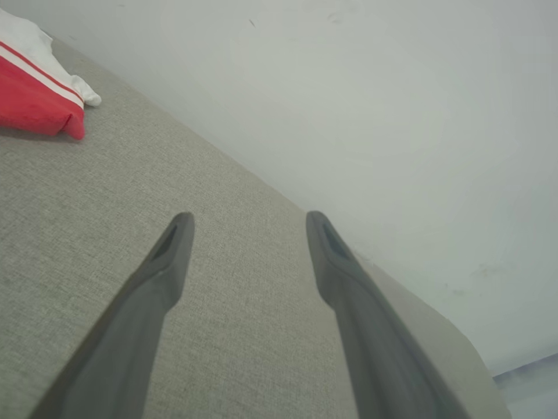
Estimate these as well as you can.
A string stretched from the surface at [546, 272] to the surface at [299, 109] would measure 0.79 metres.
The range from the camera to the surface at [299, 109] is 0.57 metres.
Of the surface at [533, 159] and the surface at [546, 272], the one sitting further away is the surface at [546, 272].
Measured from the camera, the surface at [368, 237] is 0.73 metres away.
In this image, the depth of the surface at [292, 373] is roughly 0.25 metres.
